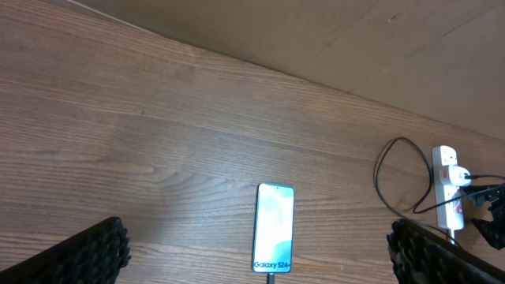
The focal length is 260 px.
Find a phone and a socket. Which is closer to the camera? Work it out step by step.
Phone: pixel (272, 256), depth ≈ 46.8 cm
Socket: pixel (450, 211), depth ≈ 62.0 cm
Comparison: 46.8 < 62.0
Closer: phone
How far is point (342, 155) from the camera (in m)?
0.580
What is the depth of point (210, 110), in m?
0.500
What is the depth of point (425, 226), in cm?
61.4
